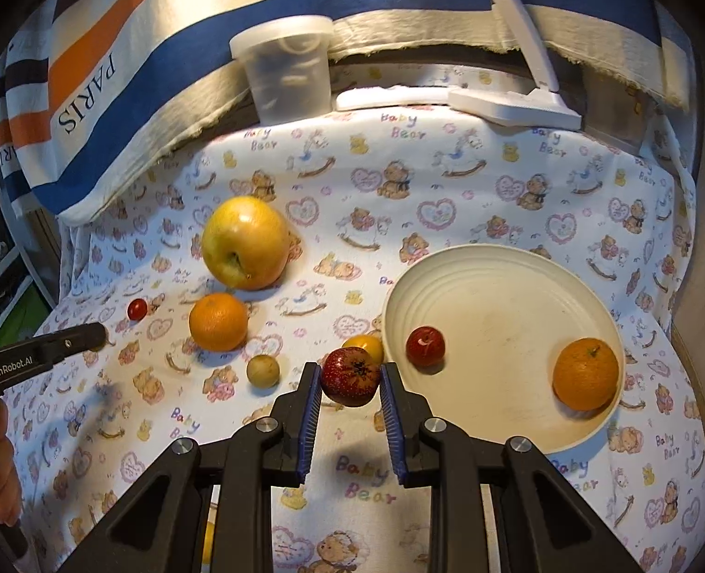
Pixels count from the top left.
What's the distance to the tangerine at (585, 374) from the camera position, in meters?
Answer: It's roughly 0.121 meters from the lens.
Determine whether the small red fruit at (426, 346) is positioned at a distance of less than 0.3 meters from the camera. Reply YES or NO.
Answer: YES
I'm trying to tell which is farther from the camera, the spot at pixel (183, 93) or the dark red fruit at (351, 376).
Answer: The spot at pixel (183, 93), it's more distant.
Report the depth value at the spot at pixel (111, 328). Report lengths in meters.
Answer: 0.252 meters or so.
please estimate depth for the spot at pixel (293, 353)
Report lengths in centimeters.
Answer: Looks like 21.0 centimeters.
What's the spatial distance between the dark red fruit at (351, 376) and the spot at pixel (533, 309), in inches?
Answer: Around 7.1 inches, point to point.
